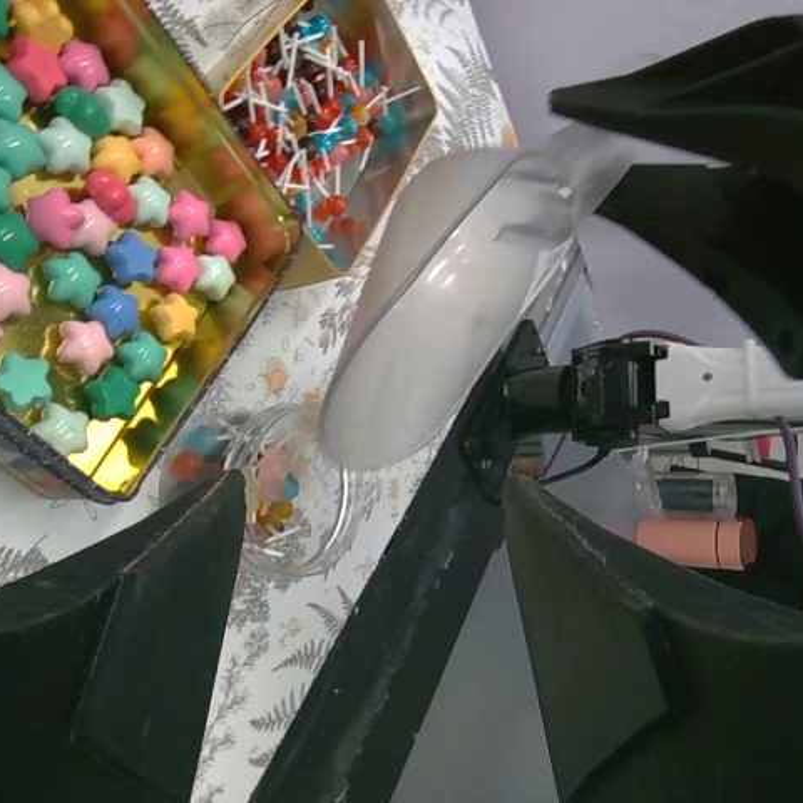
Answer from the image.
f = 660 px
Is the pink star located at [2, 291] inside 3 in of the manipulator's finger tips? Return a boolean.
False
